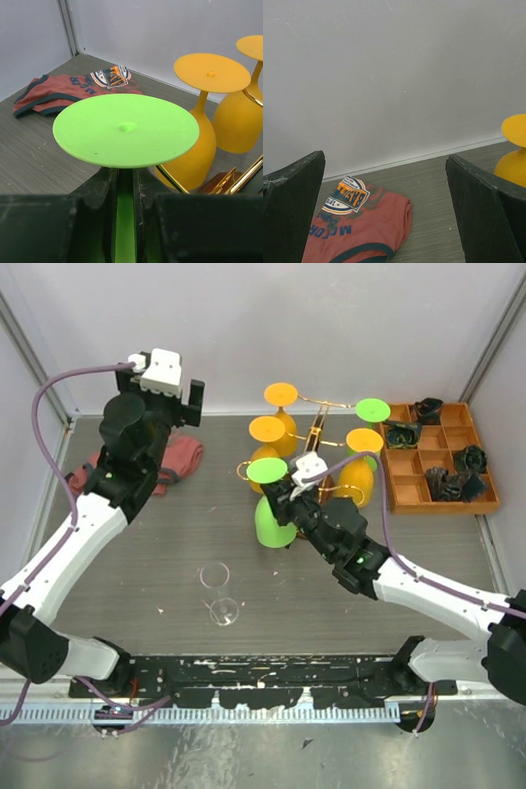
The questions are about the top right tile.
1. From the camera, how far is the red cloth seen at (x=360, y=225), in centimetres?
around 51.9 cm
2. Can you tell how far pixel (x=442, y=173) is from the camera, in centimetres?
around 60.3 cm
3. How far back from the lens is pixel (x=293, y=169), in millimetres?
around 107 mm
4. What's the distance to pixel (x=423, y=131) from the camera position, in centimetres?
around 60.8 cm
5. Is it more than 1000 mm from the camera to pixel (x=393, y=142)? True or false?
false
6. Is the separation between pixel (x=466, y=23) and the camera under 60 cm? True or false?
true
